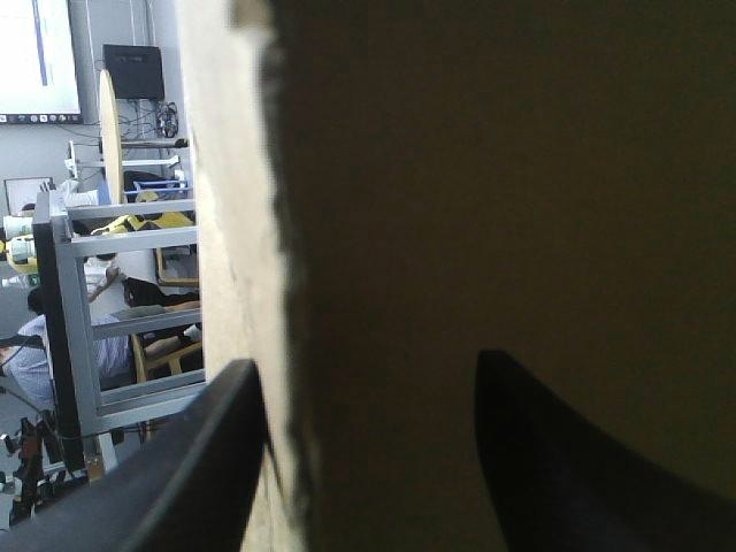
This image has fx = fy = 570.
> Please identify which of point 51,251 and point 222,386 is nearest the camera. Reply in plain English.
Closer: point 222,386
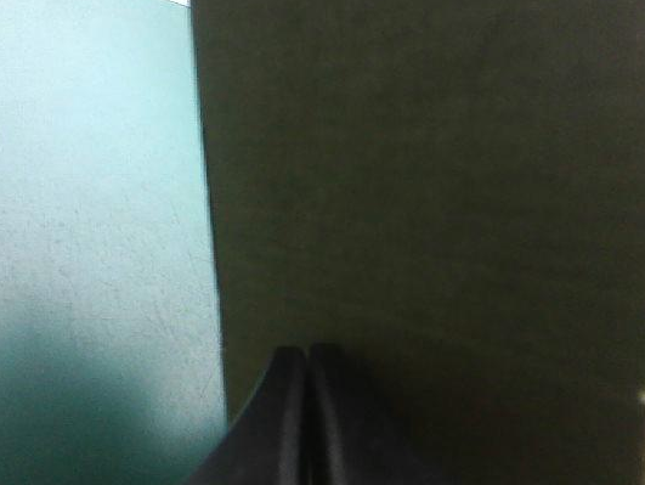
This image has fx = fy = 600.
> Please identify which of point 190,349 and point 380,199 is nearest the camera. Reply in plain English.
Closer: point 380,199
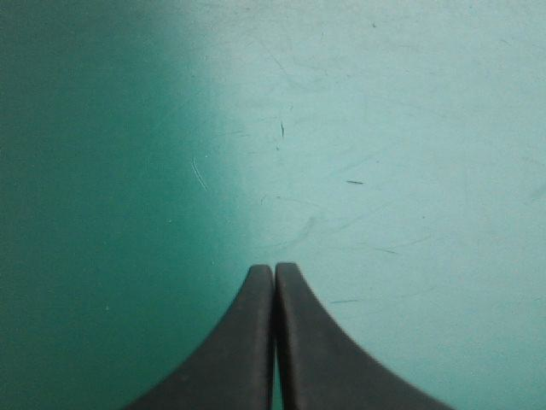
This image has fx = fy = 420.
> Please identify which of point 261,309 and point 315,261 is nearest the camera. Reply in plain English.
Closer: point 261,309
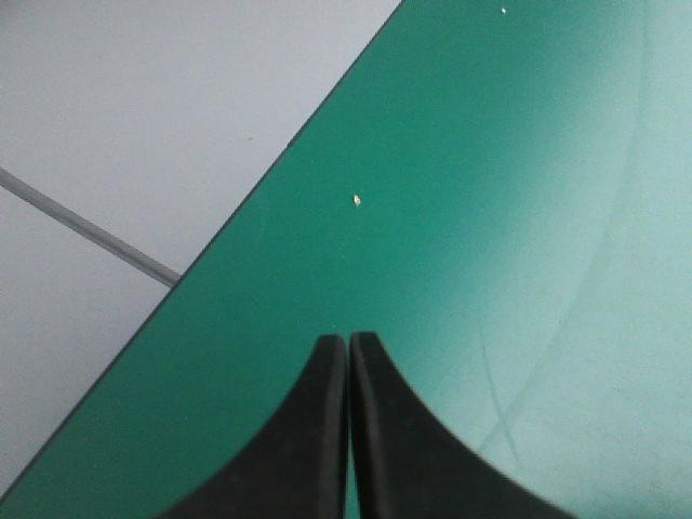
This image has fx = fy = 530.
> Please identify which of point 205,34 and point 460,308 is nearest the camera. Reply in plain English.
Closer: point 460,308
